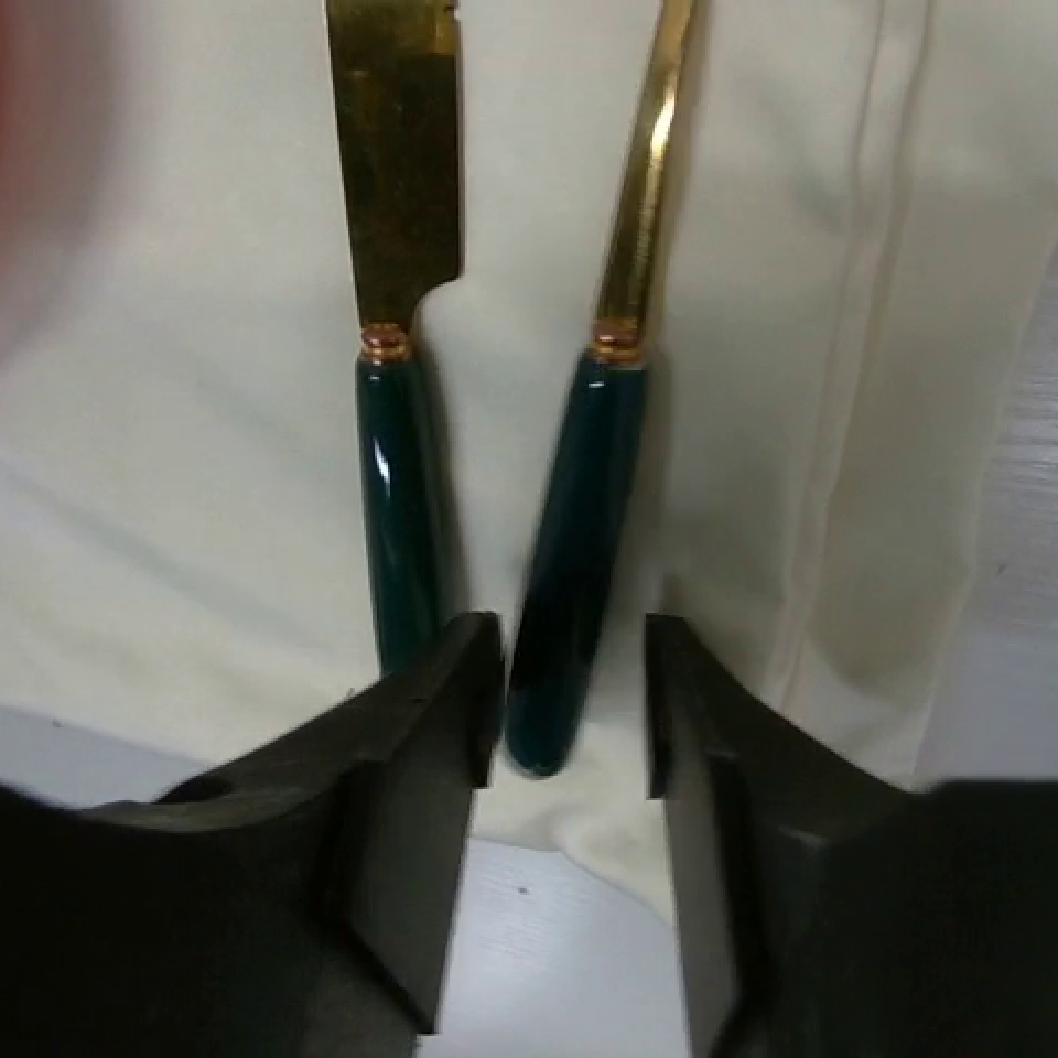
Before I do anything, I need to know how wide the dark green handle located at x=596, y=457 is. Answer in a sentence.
I'd put it at 1.2 cm.

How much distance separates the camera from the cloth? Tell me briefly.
About 17.8 cm.

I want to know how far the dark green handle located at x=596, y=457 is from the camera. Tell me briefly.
Around 12.5 cm.

